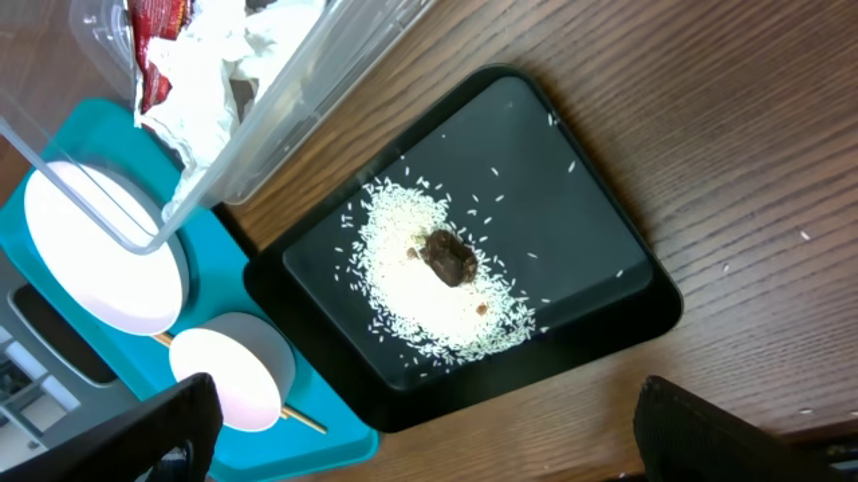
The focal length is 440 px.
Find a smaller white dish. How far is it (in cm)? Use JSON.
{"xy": [233, 348], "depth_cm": 37.3}
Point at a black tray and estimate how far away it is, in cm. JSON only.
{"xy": [492, 127], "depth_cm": 27.2}
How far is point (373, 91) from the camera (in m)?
0.288
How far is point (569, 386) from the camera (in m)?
0.341
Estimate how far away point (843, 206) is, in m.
0.234
